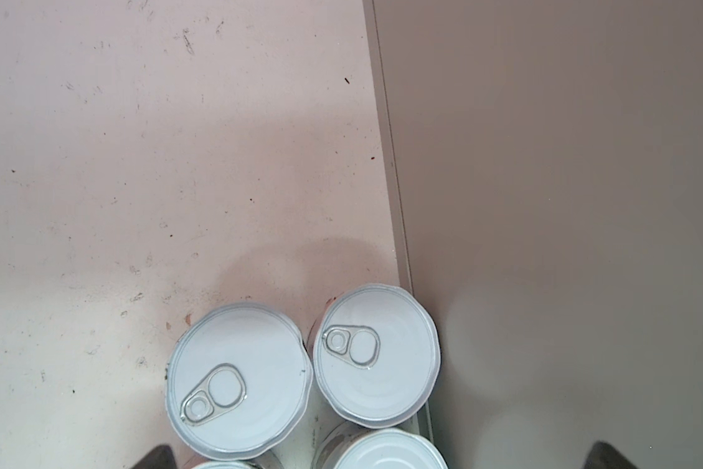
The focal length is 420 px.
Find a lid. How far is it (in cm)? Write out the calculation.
Position in the image: (239, 371)
Edges: (167, 381), (311, 381)
Size in the image = 311 - 167 = 144 px
True size ≈ 7.3 cm
Distance = focal length · true size / size in the image = 420 · 7.3 / 144 = 21.3 cm
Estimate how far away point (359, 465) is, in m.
0.22
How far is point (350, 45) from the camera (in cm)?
36.2
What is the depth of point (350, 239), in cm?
31.7
